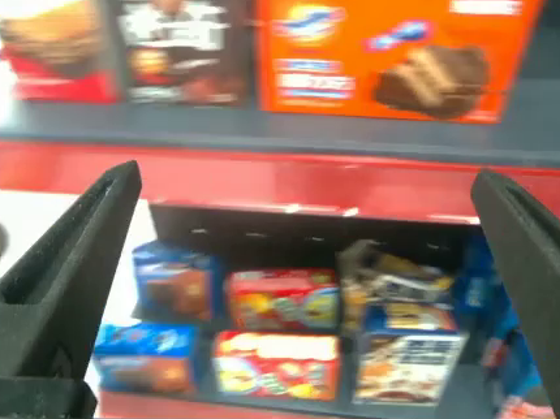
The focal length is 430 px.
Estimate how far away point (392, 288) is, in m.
0.487
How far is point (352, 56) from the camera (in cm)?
28.6
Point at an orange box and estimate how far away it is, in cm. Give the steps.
Position in the image: (392, 42)
Opposite edges: (258, 42), (525, 44)
Size in pixels = √((525 - 258)² + (44 - 42)²) = 267 px
Real size ≈ 17.0 cm
Distance = focal length · real size / size in pixels = 430 · 17.0 / 267 = 27.4 cm
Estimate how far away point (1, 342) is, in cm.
6.9
